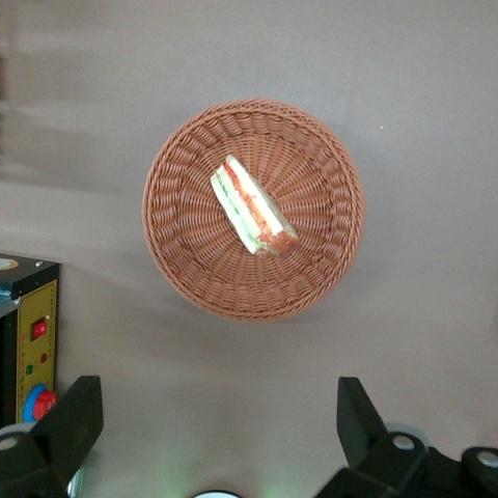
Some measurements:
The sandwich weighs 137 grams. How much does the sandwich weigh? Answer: The sandwich weighs 137 grams.
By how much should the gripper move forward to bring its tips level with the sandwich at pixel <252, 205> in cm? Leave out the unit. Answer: 33.1
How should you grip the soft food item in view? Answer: Gently, without squashing it
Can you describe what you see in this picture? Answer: A sandwich lies in a round woven basket on a grey surface, with part of a black and yellow device with red controls at the left and black gripper fingers at the bottom.
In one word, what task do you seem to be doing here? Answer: Pick-and-place
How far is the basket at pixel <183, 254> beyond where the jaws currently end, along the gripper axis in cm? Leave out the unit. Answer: 42.0
